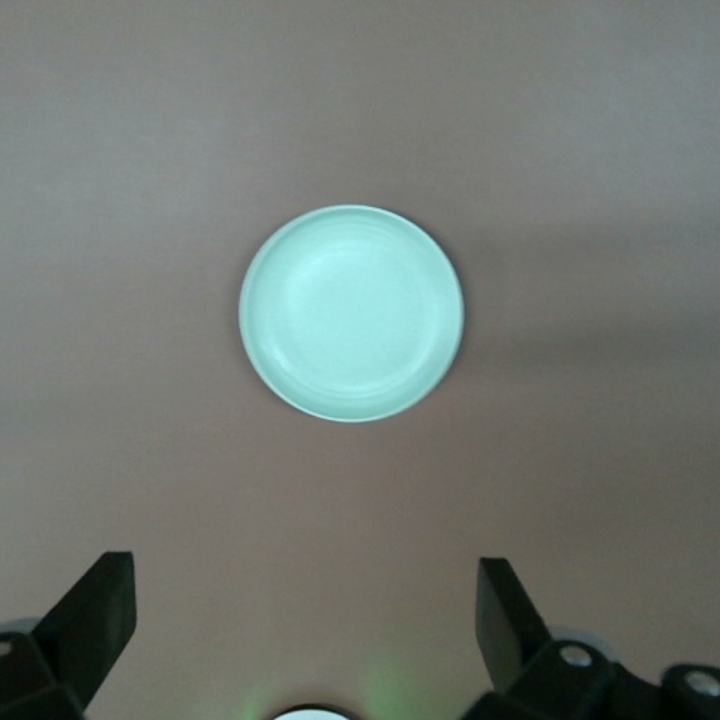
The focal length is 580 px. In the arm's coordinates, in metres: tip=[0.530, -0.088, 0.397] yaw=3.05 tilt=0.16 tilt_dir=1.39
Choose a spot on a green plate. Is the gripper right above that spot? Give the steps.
Green plate: at (350, 300)
Going straight down, the gripper lands at: (338, 329)
Error right in the picture: about 0.013 m
Error up in the picture: about 0.027 m
Picture right, in the arm's axes = (cos(yaw), sin(yaw)) = (cos(3.05), sin(3.05)) = (-0.996, 0.091)
Picture up, in the arm's axes = (-sin(yaw), cos(yaw)) = (-0.091, -0.996)
Move = error right * picture right + error up * picture up = 0.013 * (-0.996, 0.091) + 0.027 * (-0.091, -0.996) = (-0.015, -0.026) m
Goal = tip + move = (0.530, -0.088) + (-0.015, -0.026) = (0.515, -0.114) m
Distance to move = sqrt((-0.015)^2 + (-0.026)^2) = 0.030 m
Lined up (within 0.02 m)? 0.030 >= 0.02, so no
